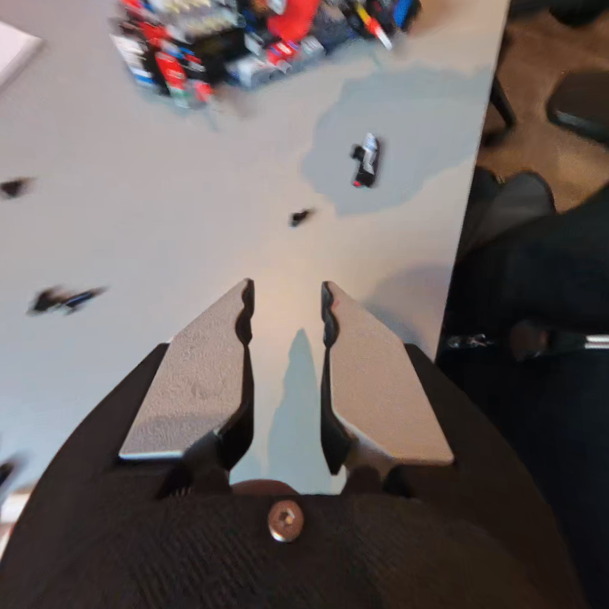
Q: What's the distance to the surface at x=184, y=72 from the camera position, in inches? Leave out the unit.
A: 8.4
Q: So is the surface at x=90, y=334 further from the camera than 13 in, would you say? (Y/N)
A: N
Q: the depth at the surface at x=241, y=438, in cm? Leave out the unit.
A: 7.2
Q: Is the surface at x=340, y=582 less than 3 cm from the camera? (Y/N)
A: N
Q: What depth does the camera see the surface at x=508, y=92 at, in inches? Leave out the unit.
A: 49.8
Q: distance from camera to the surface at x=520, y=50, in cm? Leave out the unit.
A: 133.8
